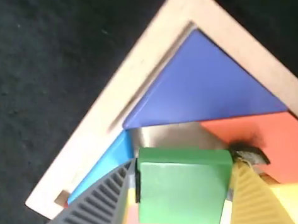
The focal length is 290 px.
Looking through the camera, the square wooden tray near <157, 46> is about 3.9 inches away.
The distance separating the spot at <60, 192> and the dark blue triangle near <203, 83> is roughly 3.2 inches.
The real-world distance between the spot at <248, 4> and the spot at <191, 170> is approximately 2.4 inches.
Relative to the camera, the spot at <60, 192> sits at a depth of 5.2 inches.
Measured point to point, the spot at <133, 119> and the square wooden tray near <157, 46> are 1.2 inches apart.
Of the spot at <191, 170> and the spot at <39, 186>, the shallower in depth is the spot at <191, 170>.
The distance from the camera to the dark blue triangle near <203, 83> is 4.2 inches.
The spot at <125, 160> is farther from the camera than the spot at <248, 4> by 1.0 inches.
